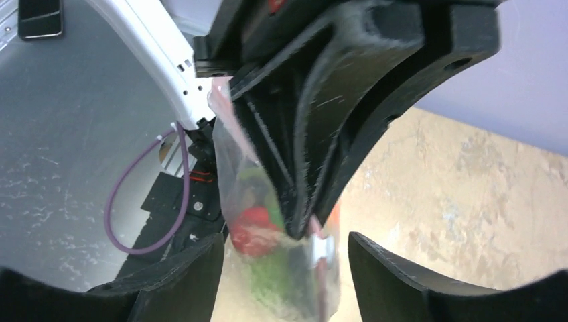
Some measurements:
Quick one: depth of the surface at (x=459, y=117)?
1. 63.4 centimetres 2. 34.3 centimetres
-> 1
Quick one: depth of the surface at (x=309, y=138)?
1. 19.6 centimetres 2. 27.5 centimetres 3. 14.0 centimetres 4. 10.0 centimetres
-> 4
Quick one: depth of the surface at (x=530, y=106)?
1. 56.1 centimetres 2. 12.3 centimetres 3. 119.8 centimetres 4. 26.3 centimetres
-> 1
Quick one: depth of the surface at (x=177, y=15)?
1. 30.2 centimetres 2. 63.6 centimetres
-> 2
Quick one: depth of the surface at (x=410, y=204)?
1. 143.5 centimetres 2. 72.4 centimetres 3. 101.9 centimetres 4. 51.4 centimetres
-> 4
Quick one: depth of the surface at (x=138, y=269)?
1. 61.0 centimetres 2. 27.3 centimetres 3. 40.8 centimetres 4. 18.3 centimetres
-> 3
